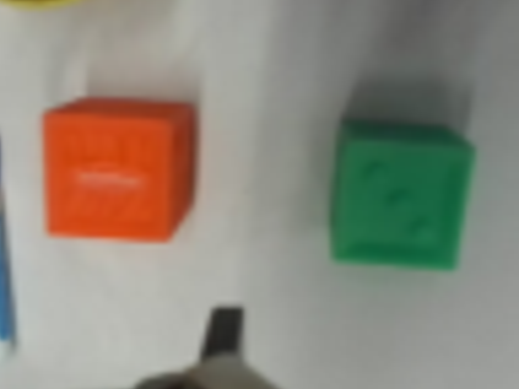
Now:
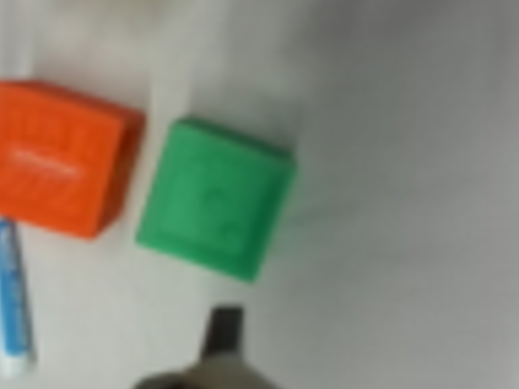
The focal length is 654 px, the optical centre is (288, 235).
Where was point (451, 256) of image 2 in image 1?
[407, 279]
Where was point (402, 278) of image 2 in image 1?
[359, 296]
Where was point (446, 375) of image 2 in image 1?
out of view
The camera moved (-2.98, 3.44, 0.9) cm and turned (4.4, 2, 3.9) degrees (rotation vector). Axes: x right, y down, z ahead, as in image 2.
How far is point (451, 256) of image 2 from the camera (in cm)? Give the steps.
Same point in image 1: (407, 279)
Lens distortion: small
Without the rotation = (407, 279) rotated by (-4.4, -2, -3.9) degrees = (389, 322)
Parallax in y = 322 - 256 = 66 px
Pixels from centre = 322 - 235 = 87 px
Depth = (focal length · move down - pixels from centre · move ahead) / parallax = (654 · 3.44 - 87 · 0.9) / 66 = (2249.76 - 78.3) / 66 = 2171.46 / 66 = 32.9 cm
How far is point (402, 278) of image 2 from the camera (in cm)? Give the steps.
Same point in image 1: (359, 296)
Lens distortion: small
Without the rotation = (359, 296) rotated by (-4.4, -2, -3.9) degrees = (342, 343)
Parallax in y = 343 - 278 = 65 px
Pixels from centre = 343 - 235 = 108 px
Depth = (focal length · move down - pixels from centre · move ahead) / parallax = (654 · 3.44 - 108 · 0.9) / 65 = (2249.76 - 97.2) / 65 = 2152.56 / 65 = 33.1 cm
